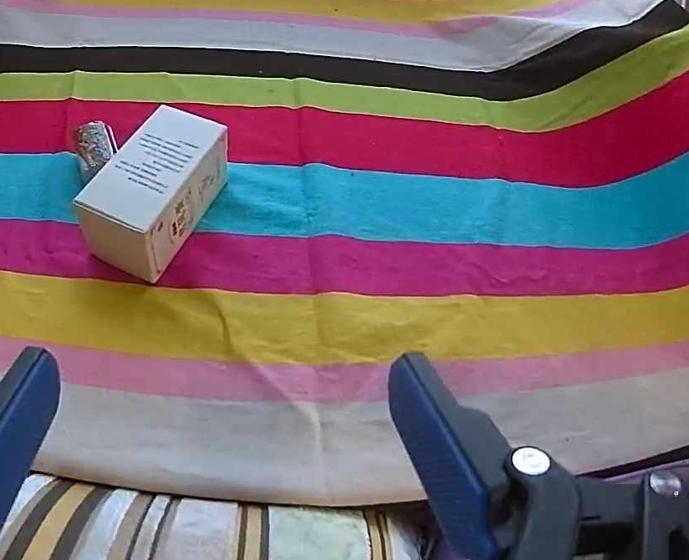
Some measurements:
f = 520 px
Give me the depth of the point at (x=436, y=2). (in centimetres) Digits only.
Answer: 53.0
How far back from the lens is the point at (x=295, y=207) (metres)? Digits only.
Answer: 0.343
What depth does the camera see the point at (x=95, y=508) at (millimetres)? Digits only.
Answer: 198
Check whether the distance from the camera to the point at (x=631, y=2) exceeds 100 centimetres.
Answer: No
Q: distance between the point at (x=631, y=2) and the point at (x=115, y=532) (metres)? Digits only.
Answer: 0.600
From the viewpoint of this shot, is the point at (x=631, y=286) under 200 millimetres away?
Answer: No
